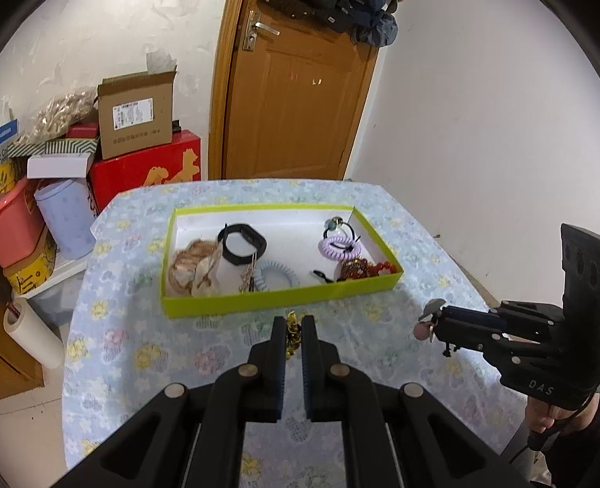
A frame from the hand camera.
### I want to know how far the surface at (340, 374) is from the camera. I need it in inches. A rough figure will do. Number only.
3

### What's the 3D distance the surface at (305, 283) to the surface at (340, 374) in inches? A rough figure will do. Number only.
8

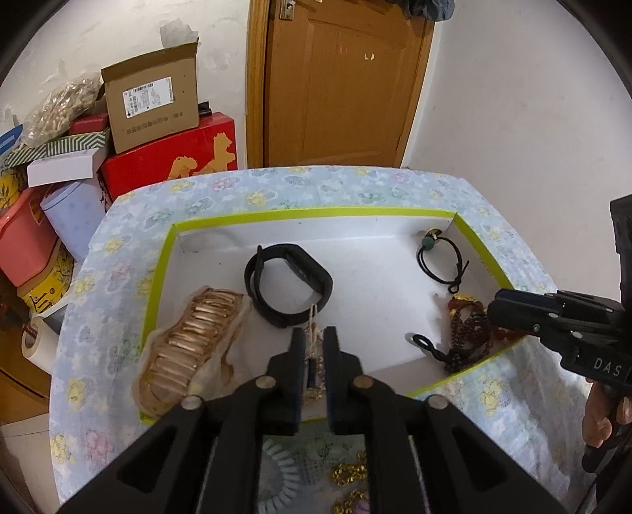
### I want to know how far the surface at (409, 140) is from the camera. I need it in inches. A rough figure will do. Number only.
47

### What's the 3D distance the surface at (295, 405) to the surface at (340, 294) in inches? A rough figure will do. Number only.
5

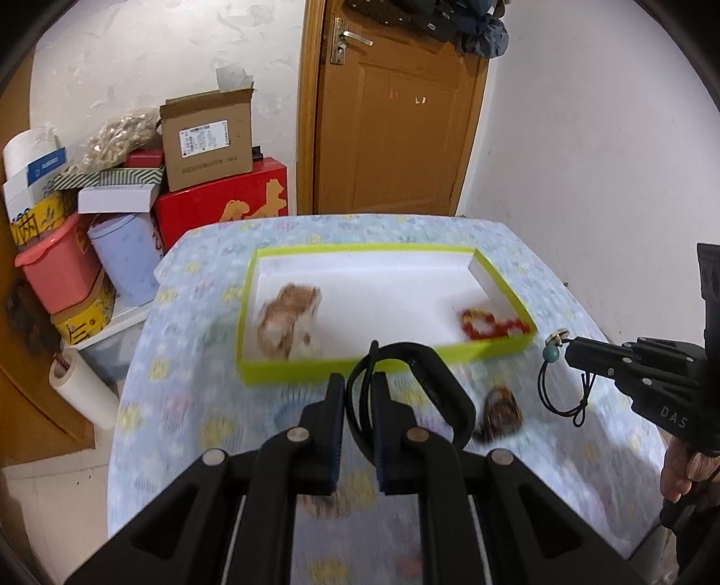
### I want to know how far the surface at (140, 164) is from the camera. I need it in inches. A rough figure will do. Number only.
17

### What's the 3D distance the surface at (140, 164) to the surface at (182, 468) in inches? A rough figure will do. Number only.
26

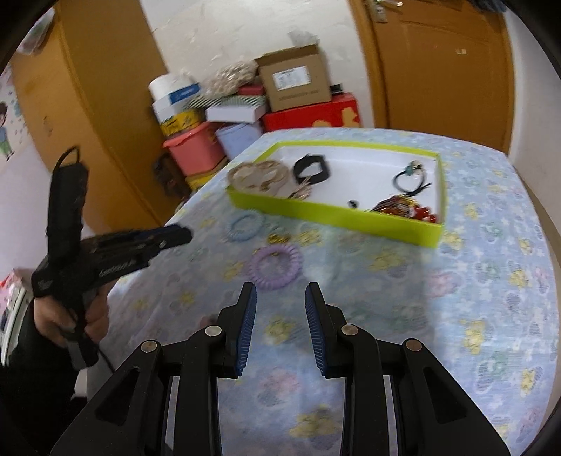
### I want to know how far the surface at (403, 176) is from the camera. I need it in inches. A rough figure will do. Number only.
10

### What's the 3D distance the surface at (457, 217) to the surface at (128, 98) in inches? A rough figure will do. Number only.
43

